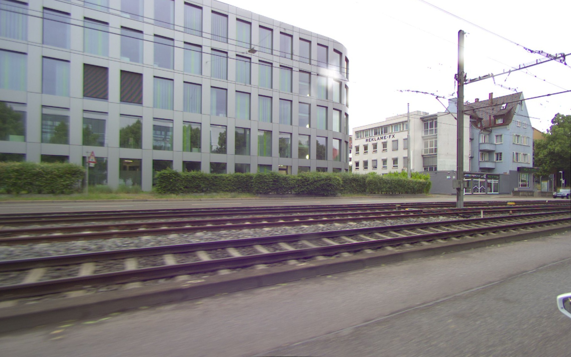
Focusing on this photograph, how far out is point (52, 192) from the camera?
58.0 ft

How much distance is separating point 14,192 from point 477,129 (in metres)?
61.0

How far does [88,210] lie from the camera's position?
38.0ft

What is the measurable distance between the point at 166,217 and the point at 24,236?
162 inches

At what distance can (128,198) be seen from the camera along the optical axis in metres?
18.0

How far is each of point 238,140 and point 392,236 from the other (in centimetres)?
2878

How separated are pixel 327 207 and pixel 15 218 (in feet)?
38.5

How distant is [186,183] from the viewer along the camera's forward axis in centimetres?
2143

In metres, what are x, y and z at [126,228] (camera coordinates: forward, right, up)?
(8.31, -4.57, -1.30)

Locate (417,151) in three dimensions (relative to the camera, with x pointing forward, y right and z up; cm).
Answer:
(5020, 2230, 480)

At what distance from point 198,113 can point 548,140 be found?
78.2m

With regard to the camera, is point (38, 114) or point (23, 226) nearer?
point (23, 226)

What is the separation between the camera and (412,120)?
162ft

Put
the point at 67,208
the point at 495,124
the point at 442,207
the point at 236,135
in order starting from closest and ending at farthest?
the point at 67,208 → the point at 442,207 → the point at 236,135 → the point at 495,124

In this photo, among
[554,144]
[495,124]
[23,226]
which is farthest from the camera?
[554,144]

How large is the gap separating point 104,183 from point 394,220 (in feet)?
75.2

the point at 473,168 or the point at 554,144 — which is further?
the point at 554,144

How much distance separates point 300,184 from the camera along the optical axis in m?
24.4

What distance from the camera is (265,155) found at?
31.0 m

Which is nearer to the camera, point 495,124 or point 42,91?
point 42,91

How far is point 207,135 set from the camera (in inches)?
1097

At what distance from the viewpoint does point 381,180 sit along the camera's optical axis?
28803 mm

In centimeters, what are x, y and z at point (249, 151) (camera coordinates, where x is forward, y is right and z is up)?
(3022, -398, 292)
